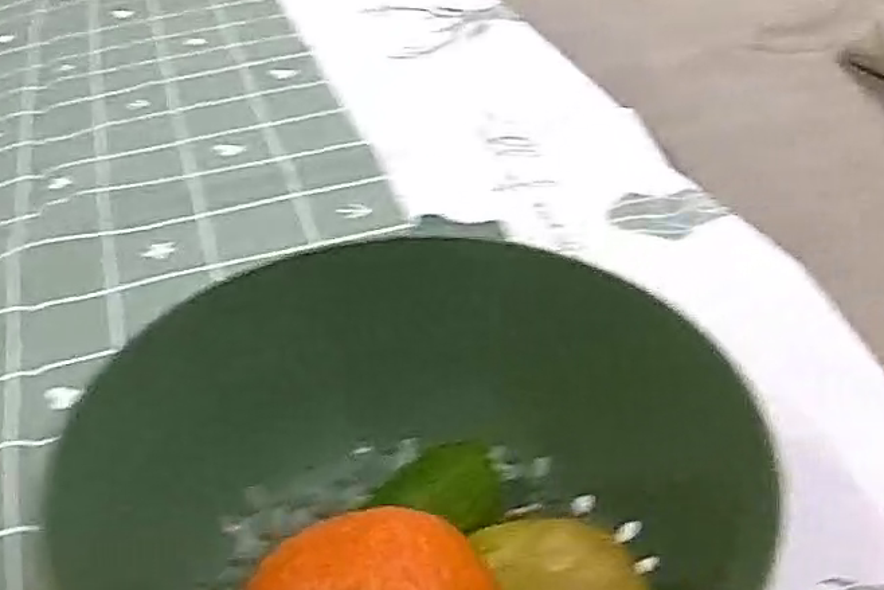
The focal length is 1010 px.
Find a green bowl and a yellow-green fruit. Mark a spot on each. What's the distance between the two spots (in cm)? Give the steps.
Green bowl: pixel (272, 398), depth ≈ 33.9 cm
Yellow-green fruit: pixel (571, 581), depth ≈ 24.8 cm
Difference across the image ≈ 9.6 cm
Depth difference = 33.9 - 24.8 = 9.1 cm
Total distance = √(difference across the image² + depth difference²) = √(9.6² + 9.1²) = 13.2 cm
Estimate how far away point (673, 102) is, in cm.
57.3
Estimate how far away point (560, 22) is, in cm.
67.8
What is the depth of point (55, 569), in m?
0.242
